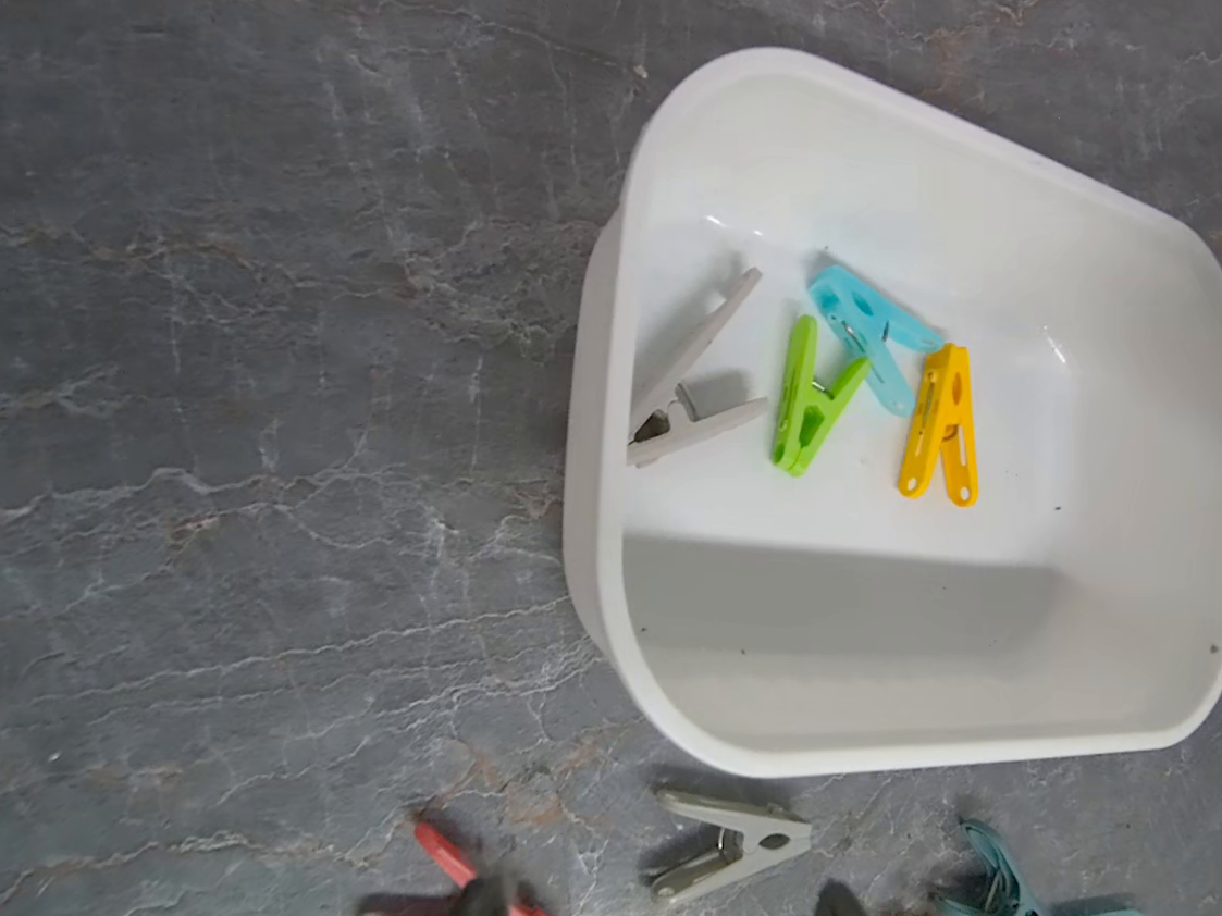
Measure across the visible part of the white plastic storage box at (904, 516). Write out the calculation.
Actual span ≈ 16.1 cm
Opposite edges: (897, 767), (918, 102)
Apparent span = √((918 − 897)² + (767 − 102)²) = 665 px
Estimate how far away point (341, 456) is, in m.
0.19
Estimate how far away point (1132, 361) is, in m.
0.27
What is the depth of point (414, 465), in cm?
19.8
